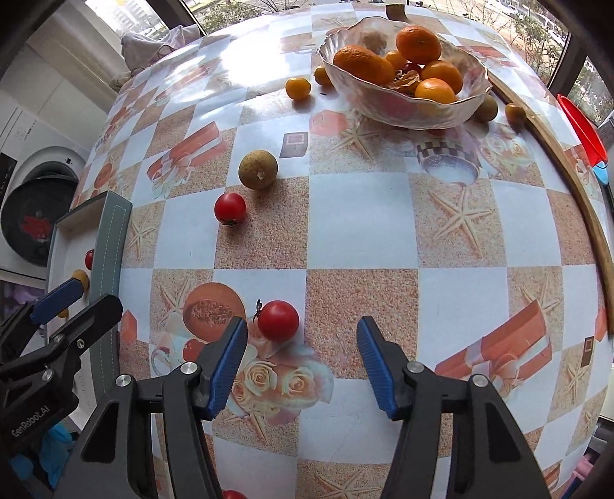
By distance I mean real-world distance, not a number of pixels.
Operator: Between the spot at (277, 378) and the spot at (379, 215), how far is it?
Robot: Approximately 4.6 inches.
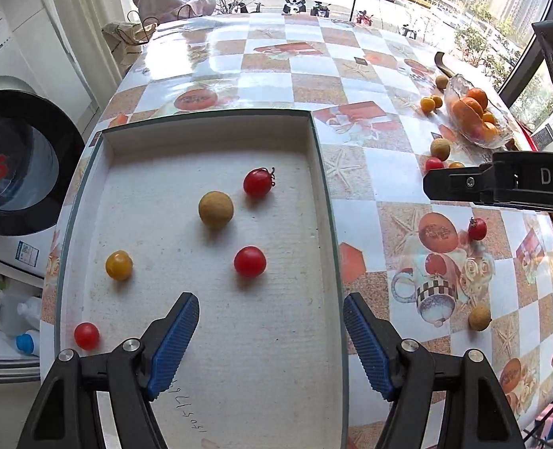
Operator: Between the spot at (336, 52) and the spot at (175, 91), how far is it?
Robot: Approximately 10.1 inches.
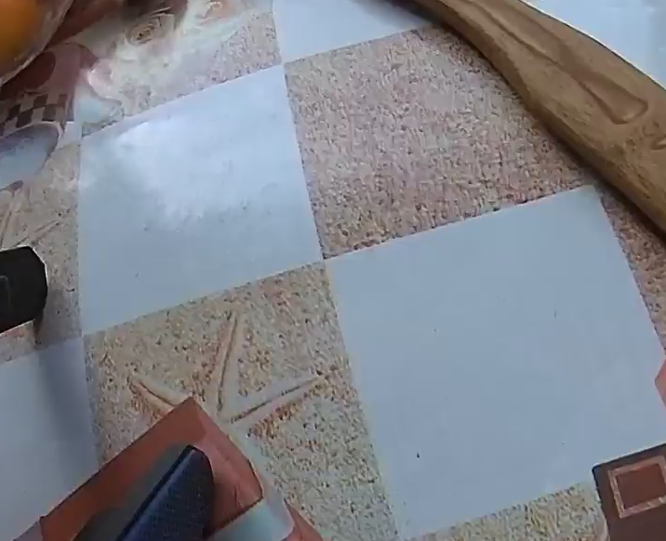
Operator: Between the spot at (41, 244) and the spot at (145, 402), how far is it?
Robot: Approximately 2.4 inches.
